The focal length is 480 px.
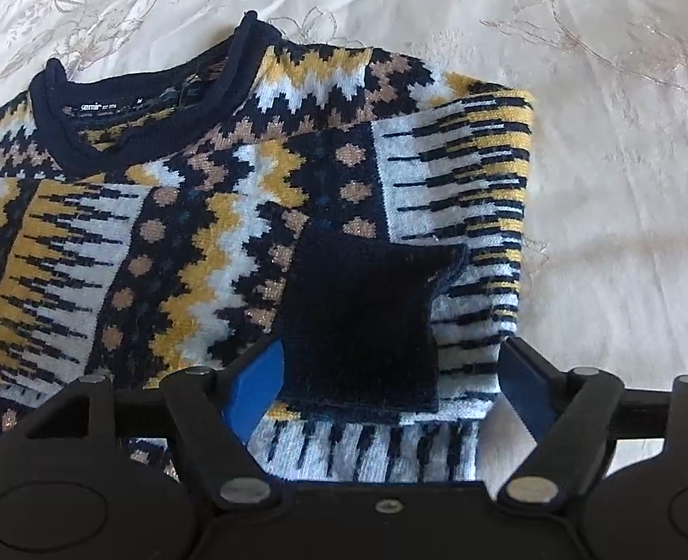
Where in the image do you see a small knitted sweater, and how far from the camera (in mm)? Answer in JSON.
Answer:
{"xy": [203, 213], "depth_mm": 201}

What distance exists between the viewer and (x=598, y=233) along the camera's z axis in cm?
16.7

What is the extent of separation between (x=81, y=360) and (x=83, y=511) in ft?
0.500

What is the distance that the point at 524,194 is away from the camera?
0.593 ft

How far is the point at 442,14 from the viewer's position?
22.6 cm

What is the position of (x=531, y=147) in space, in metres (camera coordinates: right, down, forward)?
(0.078, -0.055, 0.187)

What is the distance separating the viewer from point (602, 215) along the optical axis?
0.554ft

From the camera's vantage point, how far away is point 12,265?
212 millimetres

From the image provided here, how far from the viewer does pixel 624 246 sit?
162mm

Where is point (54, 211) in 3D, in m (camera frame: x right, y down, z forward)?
(-0.152, -0.032, 0.219)

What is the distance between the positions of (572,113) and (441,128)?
6.1 cm

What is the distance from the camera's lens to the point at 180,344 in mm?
175

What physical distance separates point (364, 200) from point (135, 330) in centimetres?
10.6

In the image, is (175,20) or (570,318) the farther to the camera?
(175,20)

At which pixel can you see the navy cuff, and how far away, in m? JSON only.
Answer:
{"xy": [366, 317], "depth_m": 0.170}

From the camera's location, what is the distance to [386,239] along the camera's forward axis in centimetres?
18.2

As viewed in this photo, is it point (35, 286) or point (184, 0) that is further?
point (184, 0)

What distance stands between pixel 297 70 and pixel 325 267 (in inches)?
4.45

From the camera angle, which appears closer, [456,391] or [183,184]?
[456,391]
